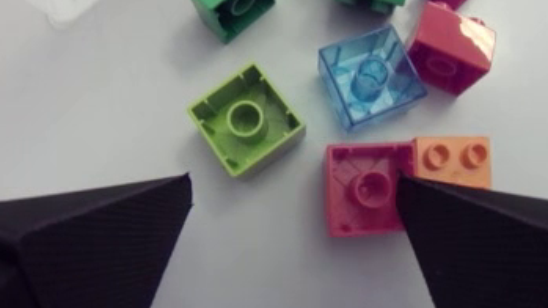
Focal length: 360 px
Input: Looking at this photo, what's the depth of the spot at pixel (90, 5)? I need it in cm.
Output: 16.5 centimeters
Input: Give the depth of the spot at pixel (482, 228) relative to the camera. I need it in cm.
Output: 6.4 centimeters
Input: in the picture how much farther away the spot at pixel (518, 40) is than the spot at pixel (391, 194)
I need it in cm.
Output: 2.2 centimeters
